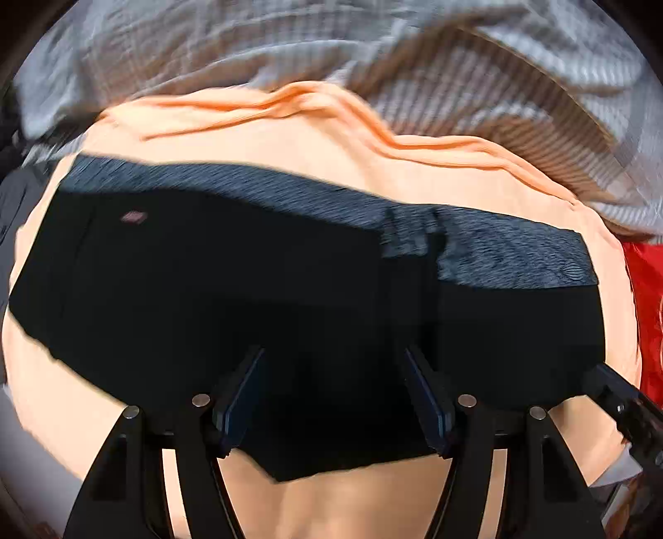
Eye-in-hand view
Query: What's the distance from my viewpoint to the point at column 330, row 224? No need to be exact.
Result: 17 centimeters
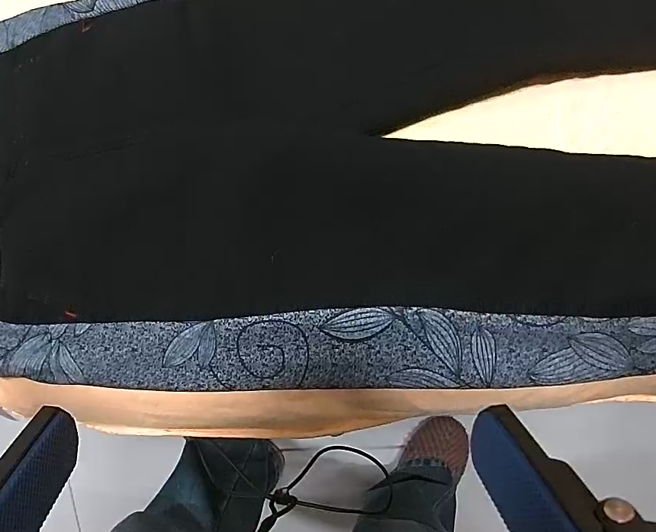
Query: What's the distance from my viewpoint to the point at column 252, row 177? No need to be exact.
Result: 31 centimeters
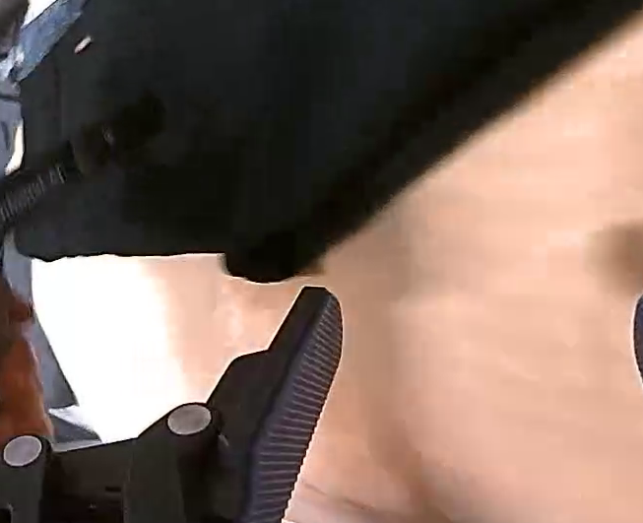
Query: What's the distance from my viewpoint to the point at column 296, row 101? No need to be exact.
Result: 23 centimeters
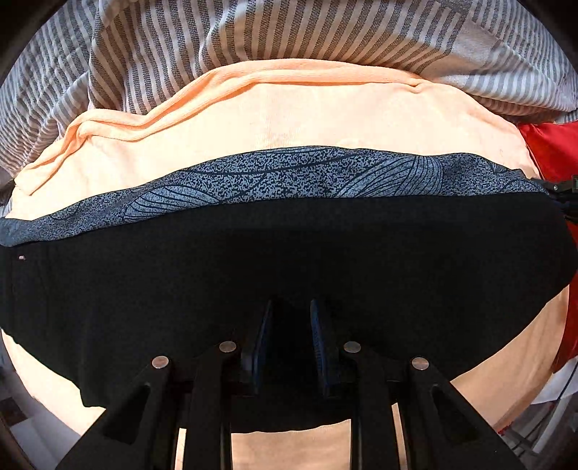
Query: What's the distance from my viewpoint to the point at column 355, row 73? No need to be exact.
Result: 15 centimeters
